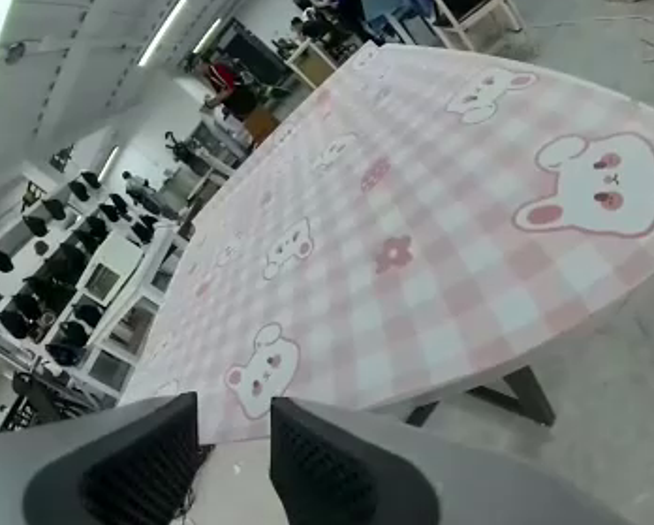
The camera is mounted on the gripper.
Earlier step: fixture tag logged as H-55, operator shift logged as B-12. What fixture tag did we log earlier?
The fixture tag logged was H-55.
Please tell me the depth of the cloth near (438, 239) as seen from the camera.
0.20 meters
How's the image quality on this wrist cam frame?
It's a bit soft and low-res, with fine detail lost in the background, but the main shapes are still clear.
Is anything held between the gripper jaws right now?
No, the jaws are open with nothing between them.
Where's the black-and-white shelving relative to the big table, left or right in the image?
The shelving with the black items is to the left of the table.
